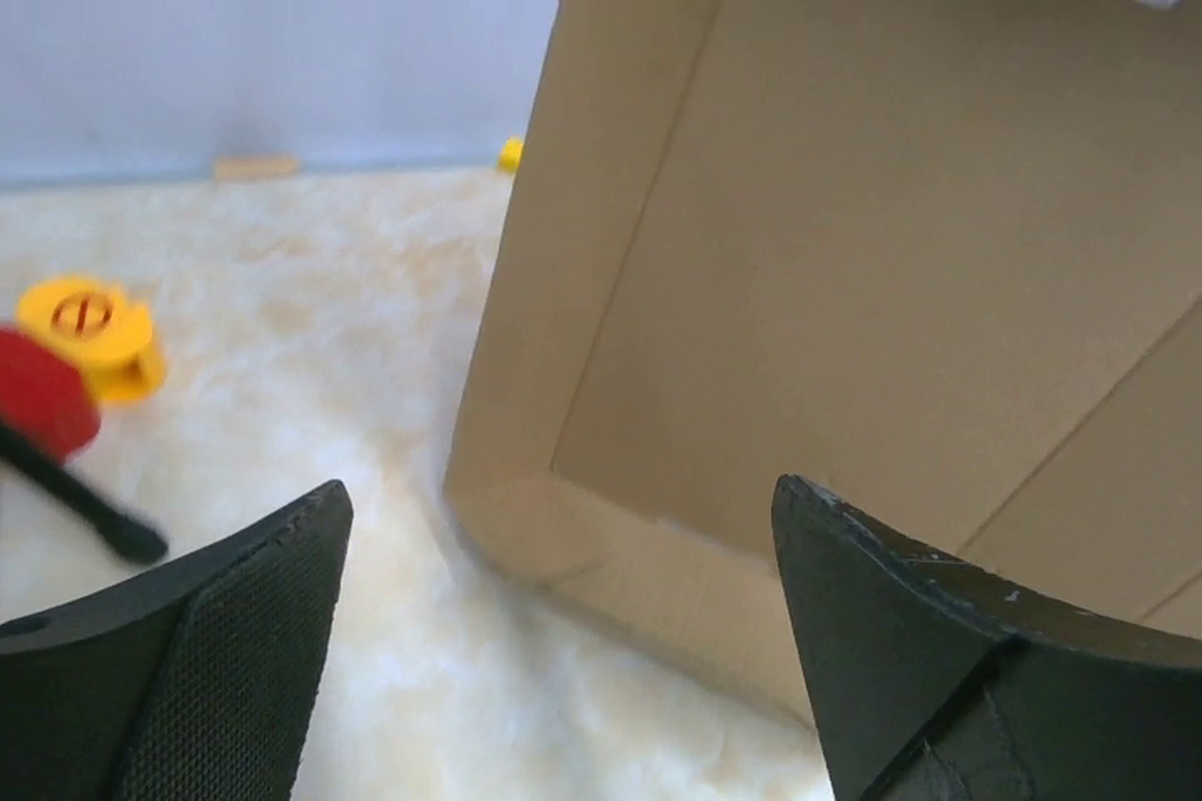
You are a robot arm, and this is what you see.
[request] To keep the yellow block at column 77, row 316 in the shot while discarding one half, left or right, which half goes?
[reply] right
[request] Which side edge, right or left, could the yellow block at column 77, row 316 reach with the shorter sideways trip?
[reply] left
